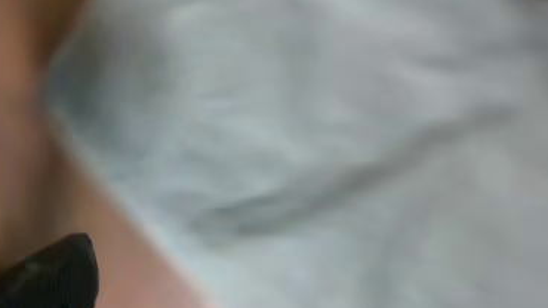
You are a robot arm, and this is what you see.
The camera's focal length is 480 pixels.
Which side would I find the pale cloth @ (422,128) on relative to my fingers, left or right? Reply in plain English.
In this image, the pale cloth @ (422,128) sits on the gripper's right.
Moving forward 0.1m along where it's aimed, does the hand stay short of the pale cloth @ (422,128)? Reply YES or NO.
YES
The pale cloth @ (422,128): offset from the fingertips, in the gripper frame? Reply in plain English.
In the gripper frame, the offset from the fingertips to the pale cloth @ (422,128) is 0.051m right, 0.057m down and 0.164m forward.
